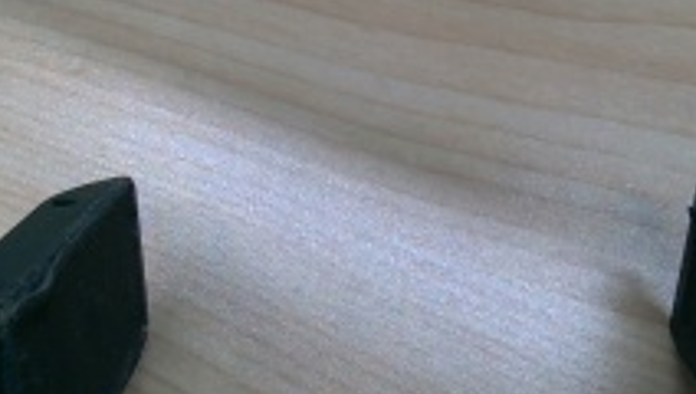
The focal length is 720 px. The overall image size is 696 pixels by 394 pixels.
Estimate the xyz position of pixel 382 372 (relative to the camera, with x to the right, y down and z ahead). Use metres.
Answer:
(0.005, 0.025, 0.100)

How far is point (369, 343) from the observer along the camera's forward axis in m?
0.10

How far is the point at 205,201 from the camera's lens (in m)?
0.11

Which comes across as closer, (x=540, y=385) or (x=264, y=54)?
(x=540, y=385)

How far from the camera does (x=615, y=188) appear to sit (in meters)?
0.11

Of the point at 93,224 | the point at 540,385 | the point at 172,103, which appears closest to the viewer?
the point at 93,224

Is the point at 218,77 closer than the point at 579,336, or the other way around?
the point at 579,336

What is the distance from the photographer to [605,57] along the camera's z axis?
12.6 centimetres

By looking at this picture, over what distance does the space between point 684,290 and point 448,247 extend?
0.110ft

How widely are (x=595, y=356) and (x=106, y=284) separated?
0.220ft

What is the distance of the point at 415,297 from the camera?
0.10 metres

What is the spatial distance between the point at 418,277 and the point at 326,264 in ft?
0.05

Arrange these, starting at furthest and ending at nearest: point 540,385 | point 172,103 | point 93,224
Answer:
point 172,103, point 540,385, point 93,224

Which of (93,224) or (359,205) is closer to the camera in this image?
(93,224)

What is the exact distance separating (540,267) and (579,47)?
0.04m

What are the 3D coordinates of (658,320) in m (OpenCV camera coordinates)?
(0.045, 0.018, 0.104)

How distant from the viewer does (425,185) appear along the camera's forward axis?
0.374ft

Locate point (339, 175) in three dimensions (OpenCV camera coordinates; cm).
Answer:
(-0.1, -0.3, 11.5)

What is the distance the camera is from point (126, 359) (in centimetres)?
9.3

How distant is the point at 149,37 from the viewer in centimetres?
12.8

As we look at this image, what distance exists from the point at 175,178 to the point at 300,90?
2.6 cm

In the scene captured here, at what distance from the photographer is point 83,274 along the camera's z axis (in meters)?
0.07
